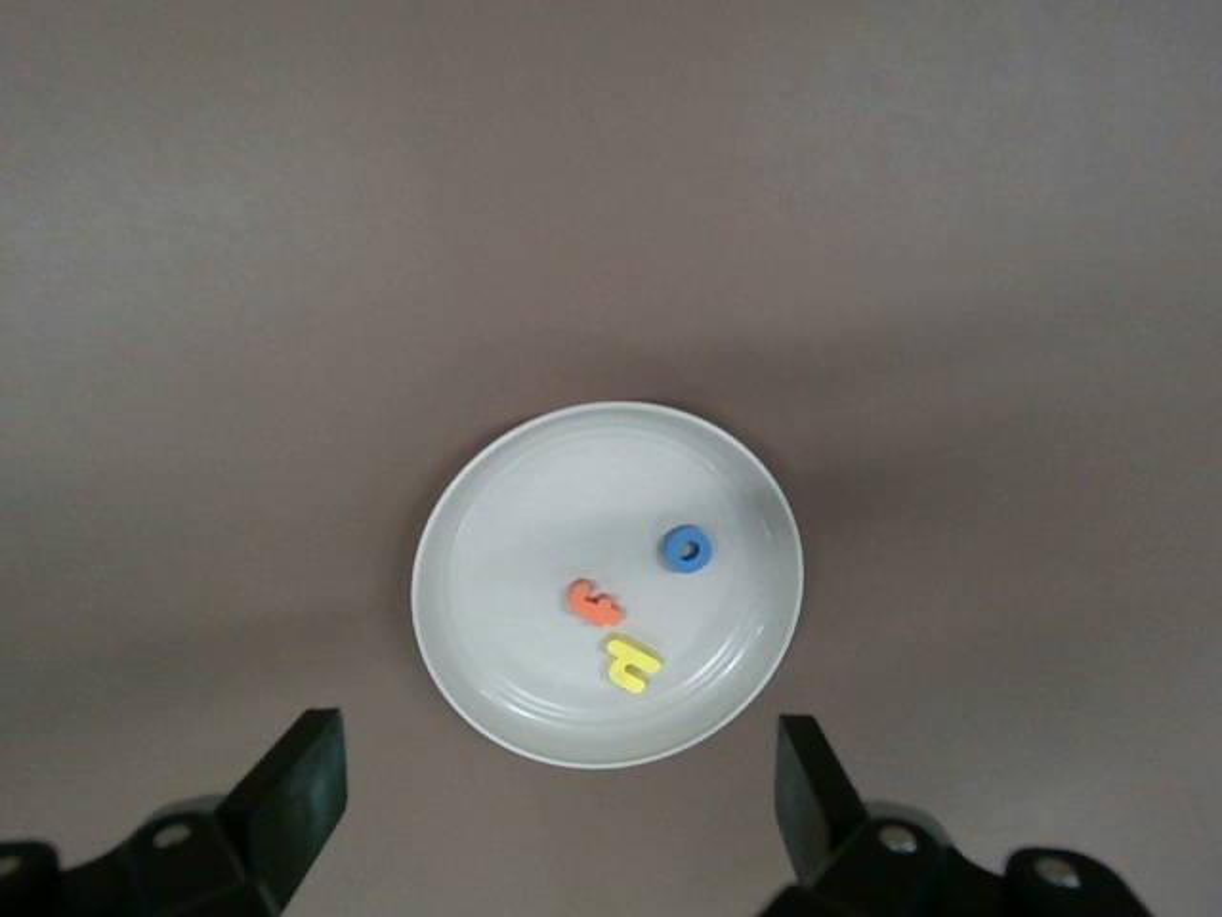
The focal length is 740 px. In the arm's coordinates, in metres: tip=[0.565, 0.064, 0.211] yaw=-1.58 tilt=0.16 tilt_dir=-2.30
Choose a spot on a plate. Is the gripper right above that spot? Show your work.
Plate: at (575, 497)
Going straight down, the gripper lands at: (538, 488)
Gap right in the image ≈ 0.019 m
Gap up in the image ≈ -0.006 m
Image right, in the arm's axes = (cos(yaw), sin(yaw)) = (cos(-1.58), sin(-1.58)) = (-0.009, -1.000)
Image up, in the arm's axes = (-sin(yaw), cos(yaw)) = (1.000, -0.009)
Move = gap right × image right + gap up × image up = 0.019 × (-0.009, -1.000) + (-0.006) × (1.000, -0.009) = (-0.006, -0.019) m
New position = tip + move = (0.565, 0.064) + (-0.006, -0.019) = (0.559, 0.045) m
Length of the move = √((-0.006)² + (-0.019)²) = 0.01992 m
Lined up (within 0.02 m)? 0.01992 < 0.02, so yes
